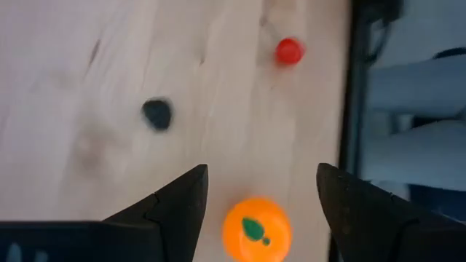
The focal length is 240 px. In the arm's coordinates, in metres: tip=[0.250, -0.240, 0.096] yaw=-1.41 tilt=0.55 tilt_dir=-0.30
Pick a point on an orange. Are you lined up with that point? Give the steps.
Orange: pixel (256, 224)
Where the gripper would land: (219, 171)
Error right in the image ≈ 0.017 m
Error up in the image ≈ -0.034 m
Image right, in the arm's axes = (cos(yaw), sin(yaw)) = (cos(-1.41), sin(-1.41)) = (0.160, -0.987)
Image up, in the arm's axes = (-sin(yaw), cos(yaw)) = (0.987, 0.160)
Move = error right × image right + error up × image up = 0.017 × (0.160, -0.987) + (-0.034) × (0.987, 0.160) = (-0.031, -0.022) m
New position = tip + move = (0.250, -0.240) + (-0.031, -0.022) = (0.219, -0.262) m
Length of the move = √((-0.031)² + (-0.022)²) = 0.038 m
Lined up (within 0.02 m)? 0.038 ≥ 0.02, so no
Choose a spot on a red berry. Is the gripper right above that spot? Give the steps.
Red berry: pixel (290, 48)
Where the gripper would land: (219, 171)
Error right in the image ≈ 0.059 m
Error up in the image ≈ 0.106 m
Image right, in the arm's axes = (cos(yaw), sin(yaw)) = (cos(-1.41), sin(-1.41)) = (0.160, -0.987)
Image up, in the arm's axes = (-sin(yaw), cos(yaw)) = (0.987, 0.160)
Move = error right × image right + error up × image up = 0.059 × (0.160, -0.987) + 0.106 × (0.987, 0.160) = (0.114, -0.041) m
New position = tip + move = (0.250, -0.240) + (0.114, -0.041) = (0.364, -0.281) m
Length of the move = √(0.114² + (-0.041)²) = 0.121 m
Lined up (within 0.02 m)? 0.121 ≥ 0.02, so no
